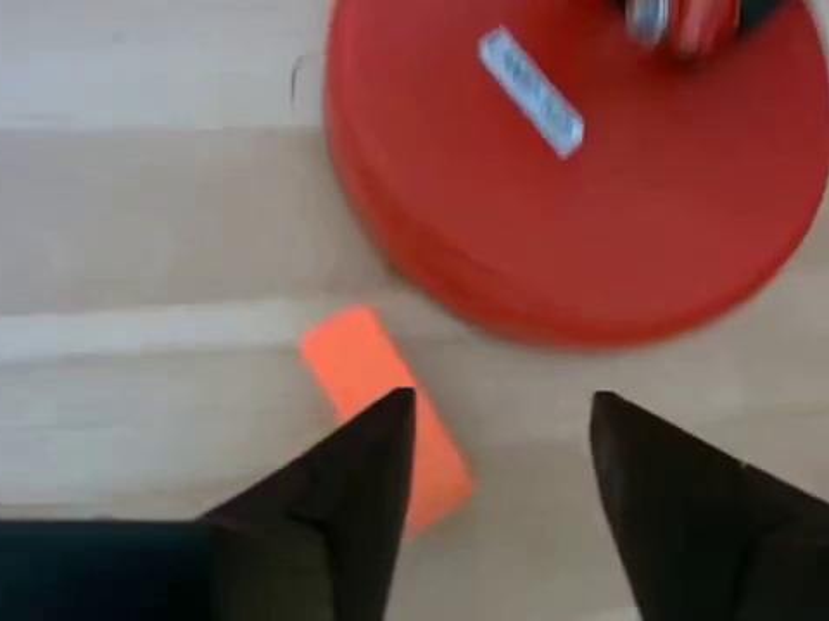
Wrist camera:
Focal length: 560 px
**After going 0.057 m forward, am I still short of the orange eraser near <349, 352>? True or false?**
False

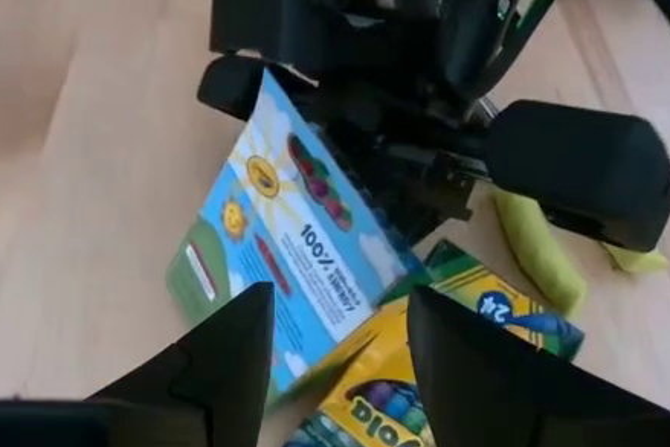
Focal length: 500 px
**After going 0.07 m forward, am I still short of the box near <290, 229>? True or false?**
False

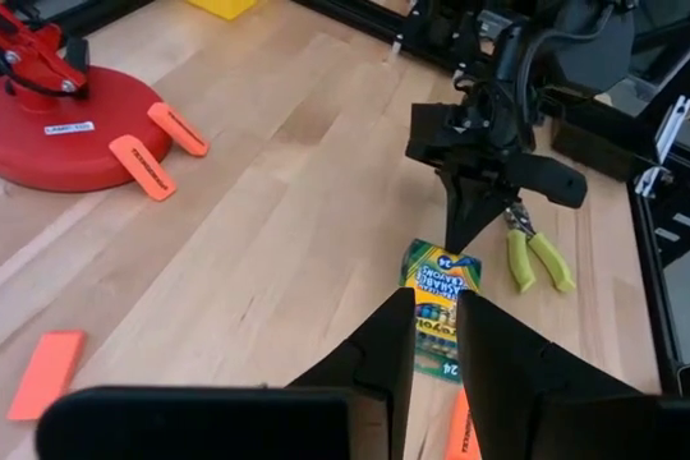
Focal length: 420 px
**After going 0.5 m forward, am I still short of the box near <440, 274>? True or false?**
False

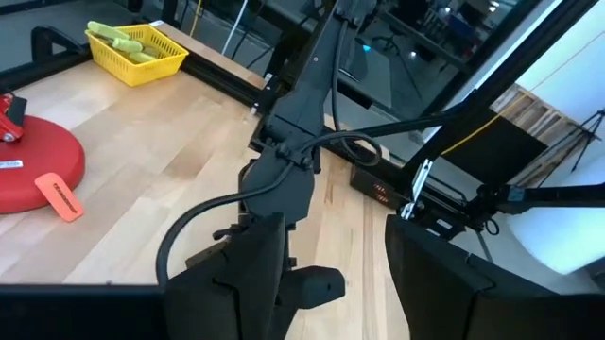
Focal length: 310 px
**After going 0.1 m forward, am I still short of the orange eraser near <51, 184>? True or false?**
True

